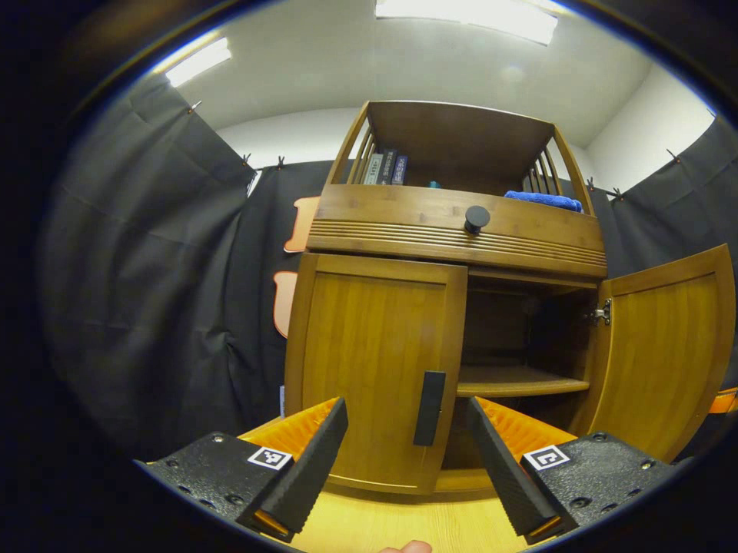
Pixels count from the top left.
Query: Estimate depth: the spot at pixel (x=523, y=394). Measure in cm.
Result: The camera is 30.6 centimeters from the spot at pixel (x=523, y=394).
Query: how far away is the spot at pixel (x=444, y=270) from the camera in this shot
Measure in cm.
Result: Roughly 36.3 centimeters.
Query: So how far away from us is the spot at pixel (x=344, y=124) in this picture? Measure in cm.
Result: It's about 192.1 centimeters away.
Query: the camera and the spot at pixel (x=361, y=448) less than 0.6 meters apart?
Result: yes
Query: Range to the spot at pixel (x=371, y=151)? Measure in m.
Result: Estimated at 0.720 meters.
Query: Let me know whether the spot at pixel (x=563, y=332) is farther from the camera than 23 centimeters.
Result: yes
